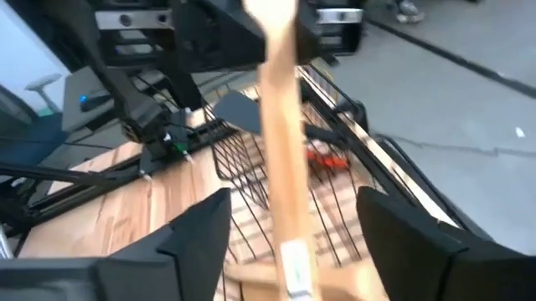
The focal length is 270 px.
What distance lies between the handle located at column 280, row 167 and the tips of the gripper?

0.027 meters

